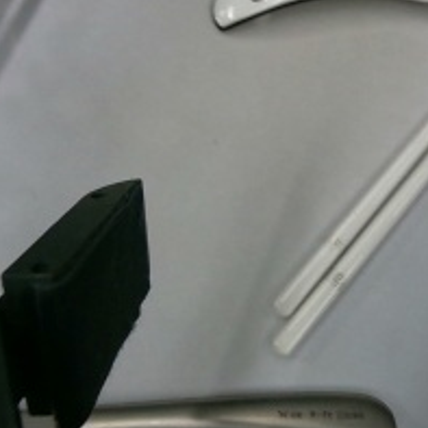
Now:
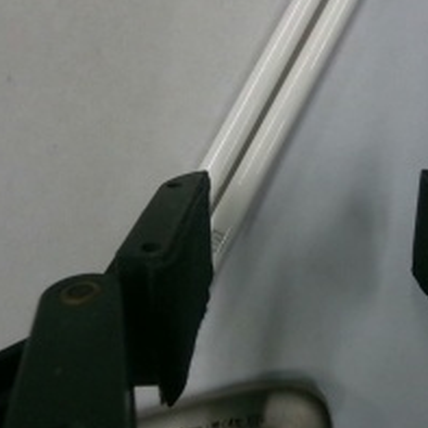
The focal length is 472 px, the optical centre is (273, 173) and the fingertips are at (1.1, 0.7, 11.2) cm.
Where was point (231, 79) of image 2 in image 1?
[363, 175]
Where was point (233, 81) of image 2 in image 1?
[365, 177]
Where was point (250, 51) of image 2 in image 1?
[381, 160]
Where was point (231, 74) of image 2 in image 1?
[365, 173]
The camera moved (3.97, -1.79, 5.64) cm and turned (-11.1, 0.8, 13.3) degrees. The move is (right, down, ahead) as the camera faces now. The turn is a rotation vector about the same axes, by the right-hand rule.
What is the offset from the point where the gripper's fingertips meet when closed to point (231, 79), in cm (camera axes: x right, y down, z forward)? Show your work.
In image 1: (363, 175)
Lens distortion: small
Corrected for the turn = (363, 175) rotated by (11.1, -0.8, -13.3) degrees = (345, 63)
Disparity in x = 345 - 231 = 114 px
Pixels from centre = 345 - 273 = 72 px
Depth = (focal length * move right - pixels from centre * move ahead) / disparity = (472 * 3.97 - 72 * 5.64) / 114 = (1873.84 - 406.08) / 114 = 1467.76 / 114 = 12.9 cm
Right of the camera = (x - centre x) * depth / focal length = (231 - 273) * 12.9 / 472 = -1.1 cm
Down from the camera = (y - centre y) * depth / focal length = (79 - 173) * 12.9 / 472 = -2.6 cm
Offset = (right, down, depth) - fingertips = (-1.1, -2.6, 12.9) - (1.1, 0.7, 11.2) = (-2.2, -3.3, 1.7) cm
Between the fingers? no
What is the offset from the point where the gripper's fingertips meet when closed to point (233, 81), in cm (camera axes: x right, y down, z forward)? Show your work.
In image 1: (365, 177)
Lens distortion: small
Corrected for the turn = (365, 177) rotated by (11.1, -0.8, -13.3) degrees = (348, 64)
Disparity in x = 348 - 233 = 115 px
Pixels from centre = 348 - 273 = 75 px
Depth = (focal length * move right - pixels from centre * move ahead) / disparity = (472 * 3.97 - 75 * 5.64) / 115 = (1873.84 - 423) / 115 = 1450.84 / 115 = 12.6 cm
Right of the camera = (x - centre x) * depth / focal length = (233 - 273) * 12.6 / 472 = -1.1 cm
Down from the camera = (y - centre y) * depth / focal length = (81 - 173) * 12.6 / 472 = -2.5 cm
Offset = (right, down, depth) - fingertips = (-1.1, -2.5, 12.6) - (1.1, 0.7, 11.2) = (-2.2, -3.2, 1.4) cm
Between the fingers? no
